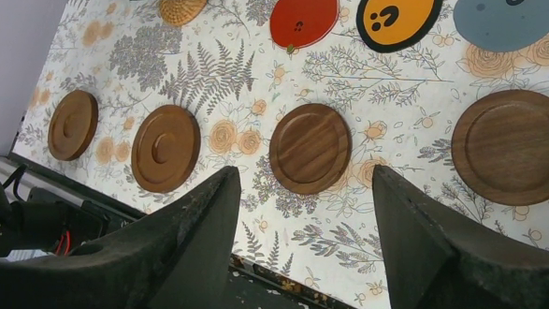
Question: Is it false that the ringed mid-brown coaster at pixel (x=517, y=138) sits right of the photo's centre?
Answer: no

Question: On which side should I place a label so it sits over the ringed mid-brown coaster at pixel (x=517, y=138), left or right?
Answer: right

